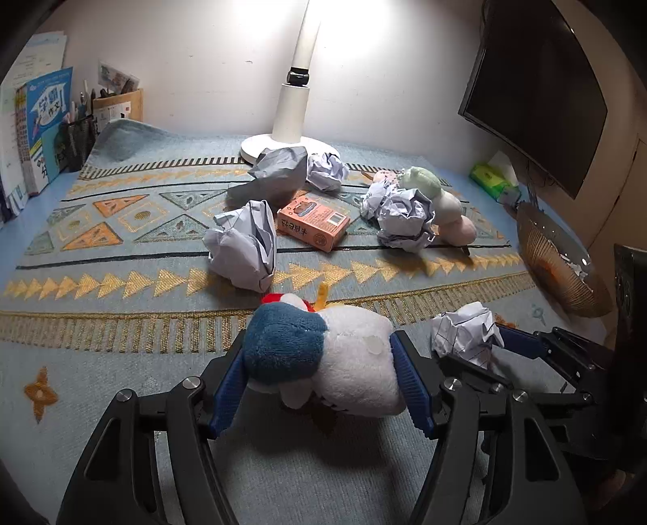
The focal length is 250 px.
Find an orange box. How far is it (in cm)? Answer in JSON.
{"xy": [313, 220], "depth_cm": 21.6}
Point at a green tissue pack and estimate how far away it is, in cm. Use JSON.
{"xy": [493, 182], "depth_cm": 51.7}
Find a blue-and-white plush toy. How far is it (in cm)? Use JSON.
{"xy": [324, 360], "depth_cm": 9.5}
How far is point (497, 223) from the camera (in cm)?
39.7
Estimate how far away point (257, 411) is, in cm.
11.7
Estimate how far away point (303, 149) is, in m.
0.223
